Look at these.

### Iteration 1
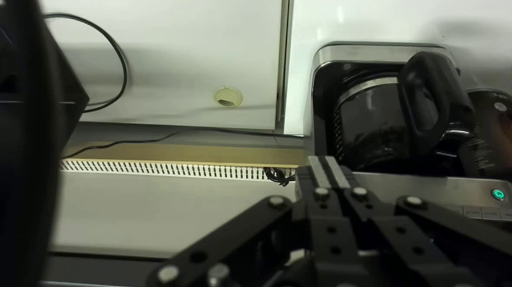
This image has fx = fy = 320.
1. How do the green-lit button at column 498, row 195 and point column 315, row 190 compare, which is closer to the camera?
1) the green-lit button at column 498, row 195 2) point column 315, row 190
2
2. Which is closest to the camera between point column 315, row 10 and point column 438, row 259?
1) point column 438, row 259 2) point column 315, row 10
1
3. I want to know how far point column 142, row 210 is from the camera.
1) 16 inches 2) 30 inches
2

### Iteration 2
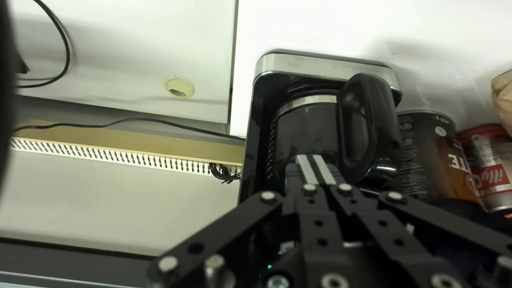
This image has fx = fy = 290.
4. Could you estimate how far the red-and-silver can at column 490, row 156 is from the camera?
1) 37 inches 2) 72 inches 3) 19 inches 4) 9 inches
3
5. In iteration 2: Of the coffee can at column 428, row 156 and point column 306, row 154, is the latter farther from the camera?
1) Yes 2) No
2
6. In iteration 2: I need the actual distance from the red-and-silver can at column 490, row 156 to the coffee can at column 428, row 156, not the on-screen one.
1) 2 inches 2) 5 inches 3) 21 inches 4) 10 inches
2
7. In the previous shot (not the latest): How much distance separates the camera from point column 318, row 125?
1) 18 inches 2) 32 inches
1
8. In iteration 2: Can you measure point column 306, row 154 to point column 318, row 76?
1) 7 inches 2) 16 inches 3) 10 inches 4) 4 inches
4
